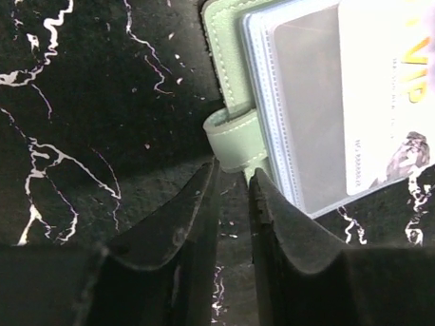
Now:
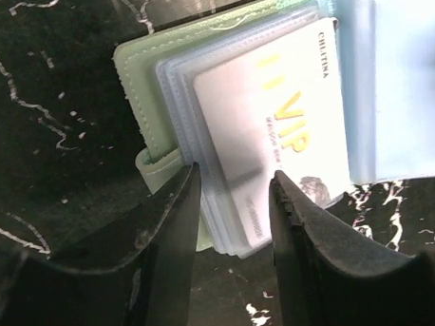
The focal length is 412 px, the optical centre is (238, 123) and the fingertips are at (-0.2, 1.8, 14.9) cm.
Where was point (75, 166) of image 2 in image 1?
[166, 112]
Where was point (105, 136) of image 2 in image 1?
[200, 85]
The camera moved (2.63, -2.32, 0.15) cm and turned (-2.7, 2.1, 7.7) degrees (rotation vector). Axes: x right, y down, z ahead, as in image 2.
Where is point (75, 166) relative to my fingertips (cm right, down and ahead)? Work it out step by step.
Match in image 1: (166, 112)
Lens distortion: small
Corrected for the turn = (166, 112) rotated by (2.7, -2.1, -7.7) degrees = (148, 103)
Parallax in x = 148 − 75 = 73 px
Pixels from centre = 148 − 238 = -90 px
Depth = (focal length × move right − pixels from centre × move ahead) / parallax = (412 × 2.63 − (-90) × 0.15) / 73 = (1083.56 − (-13.5)) / 73 = 1097.06 / 73 = 15.0 cm
Right of the camera = (x − centre x) × depth / focal length = (75 − 238) × 15.0 / 412 = -5.9 cm
Down from the camera = (y − centre y) × depth / focal length = (166 − 123) × 15.0 / 412 = 1.6 cm
From the fingertips = (right, down, depth) − fingertips = (-5.9, 1.6, 15.0) − (-0.2, 1.8, 14.9) = (-5.7, -0.2, 0.1) cm
Would the fingertips close on that exact spot? no
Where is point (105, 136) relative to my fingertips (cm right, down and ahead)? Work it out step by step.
Match in image 1: (200, 85)
Lens distortion: small
Corrected for the turn = (200, 85) rotated by (2.7, -2.1, -7.7) degrees = (178, 72)
Parallax in x = 178 − 105 = 73 px
Pixels from centre = 178 − 238 = -60 px
Depth = (focal length × move right − pixels from centre × move ahead) / parallax = (412 × 2.63 − (-60) × 0.15) / 73 = (1083.56 − (-9)) / 73 = 1092.56 / 73 = 15.0 cm
Right of the camera = (x − centre x) × depth / focal length = (105 − 238) × 15.0 / 412 = -4.8 cm
Down from the camera = (y − centre y) × depth / focal length = (136 − 123) × 15.0 / 412 = 0.5 cm
From the fingertips = (right, down, depth) − fingertips = (-4.8, 0.5, 15.0) − (-0.2, 1.8, 14.9) = (-4.6, -1.3, 0.1) cm
Would the fingertips close on that exact spot? maybe
